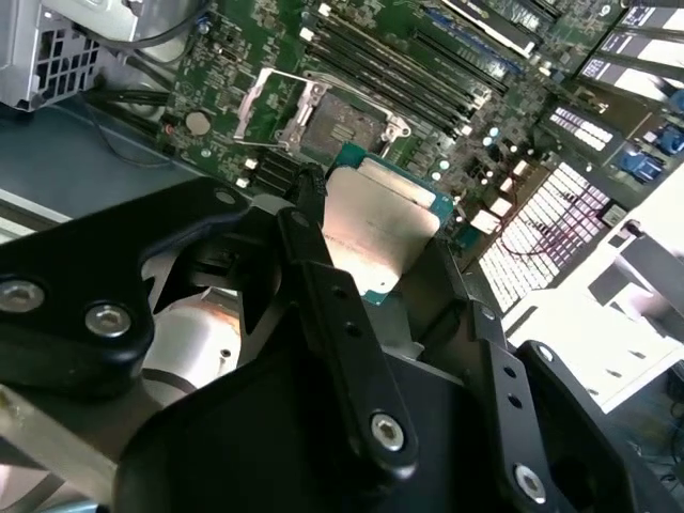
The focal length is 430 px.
Question: Which one is deeper in the image, the spot at (432, 362) or the spot at (114, 131)? Answer in a sentence.
Answer: The spot at (114, 131) lies farther out.

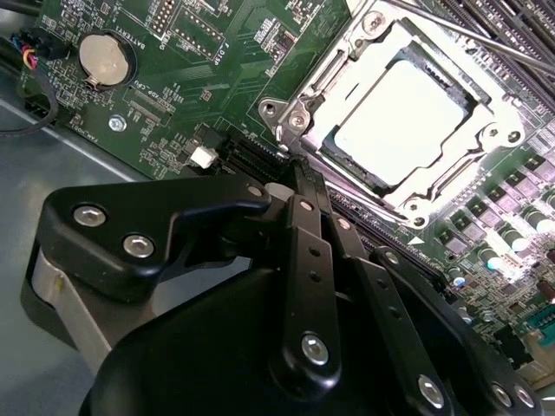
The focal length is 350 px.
Question: Which one is deeper in the image, the spot at (41, 107) or the spot at (326, 329)? Answer in a sentence.
Answer: The spot at (41, 107) lies farther out.

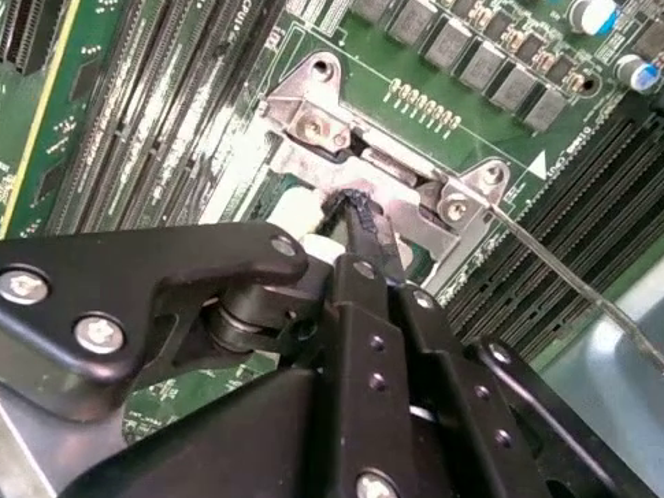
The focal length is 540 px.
Question: Which one is deeper in the image, the spot at (22, 268) or the spot at (269, 49)? Answer in a sentence.
Answer: The spot at (269, 49) lies farther out.

